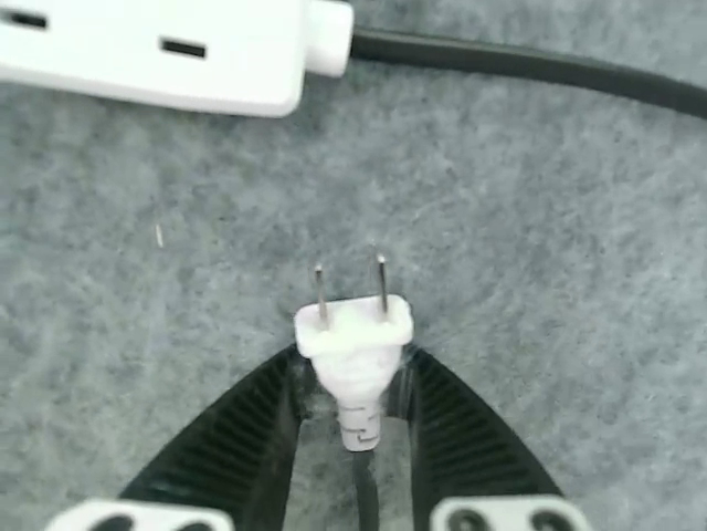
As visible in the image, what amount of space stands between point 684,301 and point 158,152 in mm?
124

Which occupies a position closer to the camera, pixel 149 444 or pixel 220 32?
pixel 220 32

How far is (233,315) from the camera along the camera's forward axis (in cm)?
11.0

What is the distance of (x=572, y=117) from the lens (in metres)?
0.10

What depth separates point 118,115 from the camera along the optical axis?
9.1 centimetres

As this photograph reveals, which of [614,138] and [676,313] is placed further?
[676,313]

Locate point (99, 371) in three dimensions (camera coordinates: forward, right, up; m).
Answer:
(0.111, -0.059, -0.023)

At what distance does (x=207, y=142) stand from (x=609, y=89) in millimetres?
79

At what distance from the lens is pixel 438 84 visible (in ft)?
0.31

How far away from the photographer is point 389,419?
0.12 m

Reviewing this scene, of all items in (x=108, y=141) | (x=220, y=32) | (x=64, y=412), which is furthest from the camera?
(x=64, y=412)

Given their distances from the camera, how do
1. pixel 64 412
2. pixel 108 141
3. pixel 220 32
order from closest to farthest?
pixel 220 32
pixel 108 141
pixel 64 412

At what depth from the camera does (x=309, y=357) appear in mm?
105

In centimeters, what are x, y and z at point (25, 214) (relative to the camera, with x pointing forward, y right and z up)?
(9.6, -6.5, 1.0)

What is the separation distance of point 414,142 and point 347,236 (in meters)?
0.02

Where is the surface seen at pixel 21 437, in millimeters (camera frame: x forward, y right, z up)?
(115, -80, -40)

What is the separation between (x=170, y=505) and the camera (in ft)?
0.25

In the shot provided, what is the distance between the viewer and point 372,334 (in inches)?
3.99

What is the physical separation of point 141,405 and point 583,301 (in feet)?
0.35

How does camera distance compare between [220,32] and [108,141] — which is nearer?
[220,32]

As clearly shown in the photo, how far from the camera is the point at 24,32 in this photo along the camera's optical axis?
6.6cm

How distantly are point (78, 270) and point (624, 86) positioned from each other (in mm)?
115
